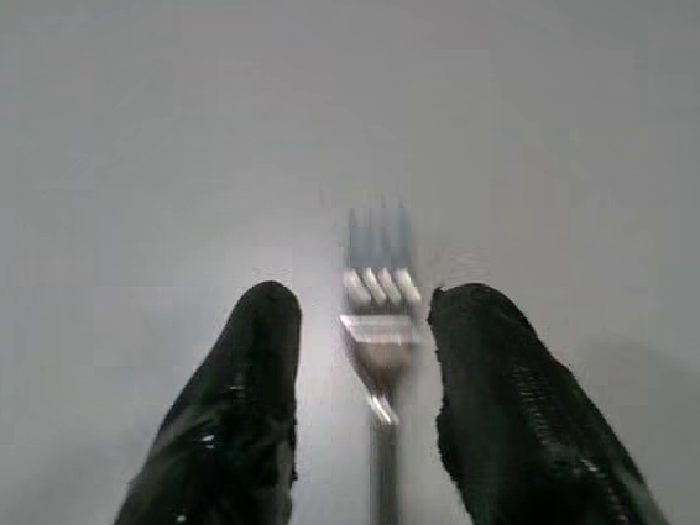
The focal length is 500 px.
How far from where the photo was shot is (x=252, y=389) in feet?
0.228

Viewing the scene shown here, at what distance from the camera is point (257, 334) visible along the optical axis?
79mm

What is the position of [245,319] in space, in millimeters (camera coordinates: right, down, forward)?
(-17, 10, 83)

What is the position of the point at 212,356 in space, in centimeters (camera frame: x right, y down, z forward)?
(-2.1, 1.5, 7.6)

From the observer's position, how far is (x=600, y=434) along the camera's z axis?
6.4cm

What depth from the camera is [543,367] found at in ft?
0.234

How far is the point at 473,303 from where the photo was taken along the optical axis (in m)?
0.091

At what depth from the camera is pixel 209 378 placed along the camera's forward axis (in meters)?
0.070

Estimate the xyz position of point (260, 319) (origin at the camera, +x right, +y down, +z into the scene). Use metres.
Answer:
(-0.015, 0.009, 0.083)

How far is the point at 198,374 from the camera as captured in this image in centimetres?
7.4

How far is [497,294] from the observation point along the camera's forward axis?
0.318 ft

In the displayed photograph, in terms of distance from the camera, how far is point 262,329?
0.265ft
